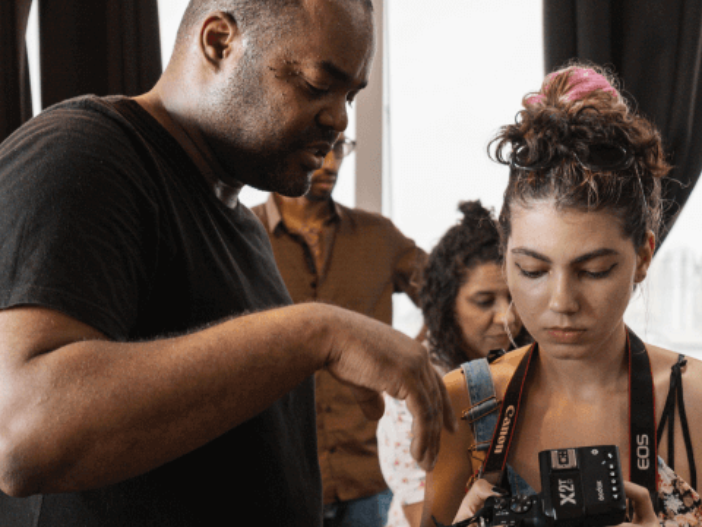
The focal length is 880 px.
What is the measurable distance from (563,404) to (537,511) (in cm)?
33

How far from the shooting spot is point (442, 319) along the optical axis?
7.65ft

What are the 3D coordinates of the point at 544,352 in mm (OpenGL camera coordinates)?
(318, -145, -1447)

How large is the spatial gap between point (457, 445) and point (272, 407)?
0.45 meters

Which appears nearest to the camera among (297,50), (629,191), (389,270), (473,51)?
(297,50)

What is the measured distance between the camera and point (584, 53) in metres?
3.19

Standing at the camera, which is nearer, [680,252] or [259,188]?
[259,188]

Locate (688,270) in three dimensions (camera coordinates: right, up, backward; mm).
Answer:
(1321, -26, -3465)

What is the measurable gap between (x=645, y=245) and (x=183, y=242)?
835 mm

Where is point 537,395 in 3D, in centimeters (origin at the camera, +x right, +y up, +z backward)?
(30, -22, -143)

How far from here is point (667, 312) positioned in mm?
3485

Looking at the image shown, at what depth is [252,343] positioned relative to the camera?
0.74 metres

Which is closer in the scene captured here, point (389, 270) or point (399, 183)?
point (389, 270)

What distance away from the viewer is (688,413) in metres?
1.34

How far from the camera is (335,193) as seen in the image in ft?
11.5

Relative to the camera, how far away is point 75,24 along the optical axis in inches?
128

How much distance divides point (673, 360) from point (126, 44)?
245 centimetres

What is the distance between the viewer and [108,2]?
127 inches

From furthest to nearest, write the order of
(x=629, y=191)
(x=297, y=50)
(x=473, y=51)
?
(x=473, y=51) > (x=629, y=191) > (x=297, y=50)

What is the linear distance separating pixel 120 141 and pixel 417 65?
9.01 feet

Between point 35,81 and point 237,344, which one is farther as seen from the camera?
point 35,81

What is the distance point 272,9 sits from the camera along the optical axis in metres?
1.02

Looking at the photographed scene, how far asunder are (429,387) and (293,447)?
1.06 ft
